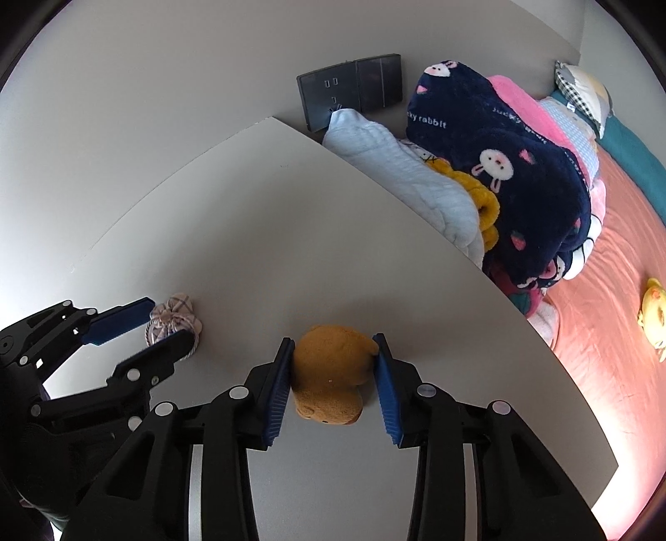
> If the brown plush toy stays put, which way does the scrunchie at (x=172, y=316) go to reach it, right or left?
right
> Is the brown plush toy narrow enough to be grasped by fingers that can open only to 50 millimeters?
yes
